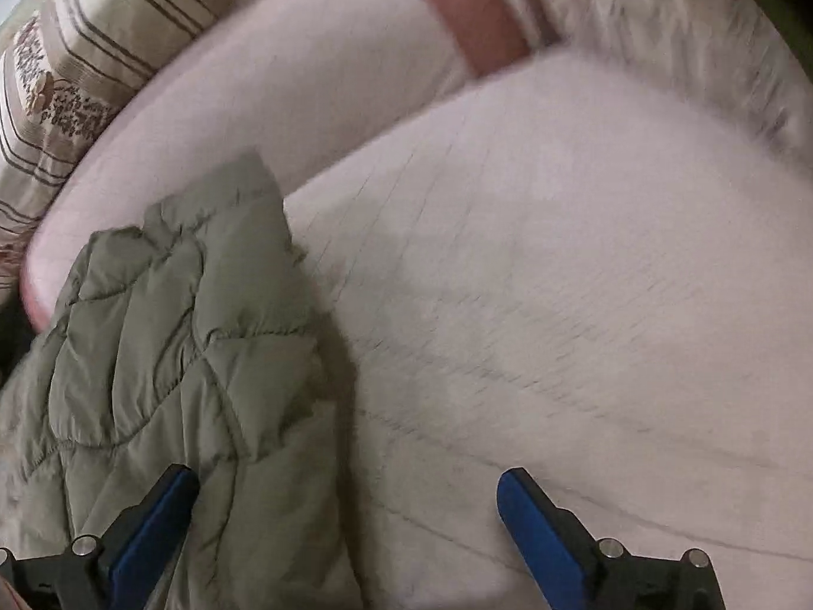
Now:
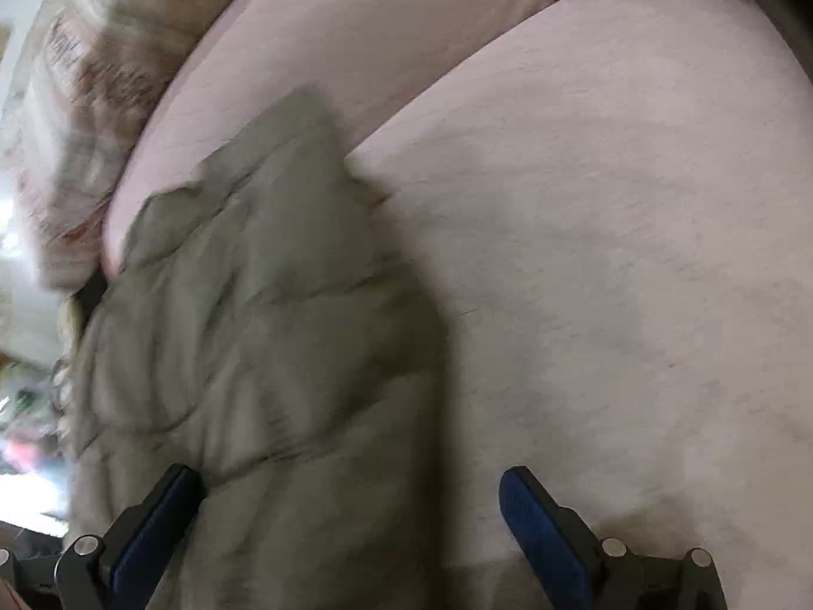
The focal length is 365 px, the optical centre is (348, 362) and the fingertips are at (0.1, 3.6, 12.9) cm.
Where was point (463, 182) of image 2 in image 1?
[369, 248]
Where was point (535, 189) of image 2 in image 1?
[428, 255]
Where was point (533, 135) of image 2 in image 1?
[433, 208]
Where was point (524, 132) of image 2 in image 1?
[425, 204]
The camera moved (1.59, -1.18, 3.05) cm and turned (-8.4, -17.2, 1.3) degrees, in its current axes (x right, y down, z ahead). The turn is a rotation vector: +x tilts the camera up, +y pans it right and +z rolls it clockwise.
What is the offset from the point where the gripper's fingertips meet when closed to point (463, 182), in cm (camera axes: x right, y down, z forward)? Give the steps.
Match in image 1: (369, 248)
Lens distortion: too large to triangulate
Depth ~ 17.7 cm
Right of the camera ~ 6.4 cm
Down from the camera ~ -10.0 cm
Offset = (right, down, depth) - fingertips = (6.4, -10.0, 17.7) - (0.1, 3.6, 12.9) = (6.3, -13.6, 4.8) cm
Between the fingers? no
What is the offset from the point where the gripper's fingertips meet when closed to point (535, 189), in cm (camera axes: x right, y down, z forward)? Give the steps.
Match in image 1: (428, 255)
Lens distortion: too large to triangulate
Depth ~ 13.8 cm
Right of the camera ~ 8.6 cm
Down from the camera ~ -8.0 cm
Offset = (right, down, depth) - fingertips = (8.6, -8.0, 13.8) - (0.1, 3.6, 12.9) = (8.5, -11.6, 0.9) cm
Between the fingers? no
